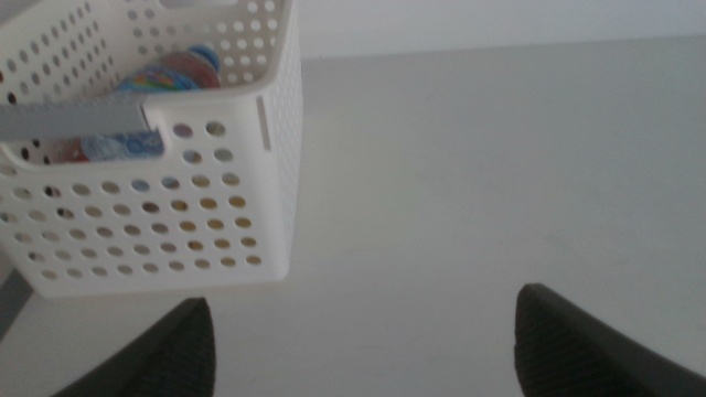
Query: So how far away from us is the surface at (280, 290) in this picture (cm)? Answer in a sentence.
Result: In camera coordinates, the surface at (280, 290) has a depth of 30.7 cm.
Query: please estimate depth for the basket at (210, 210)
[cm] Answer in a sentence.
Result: The range from the camera to the basket at (210, 210) is 27.1 cm.
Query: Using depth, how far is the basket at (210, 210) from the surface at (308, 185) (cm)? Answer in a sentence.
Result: A straight line from the basket at (210, 210) to the surface at (308, 185) would be 13.3 cm long.
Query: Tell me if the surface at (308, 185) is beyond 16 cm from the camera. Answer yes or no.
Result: Yes.
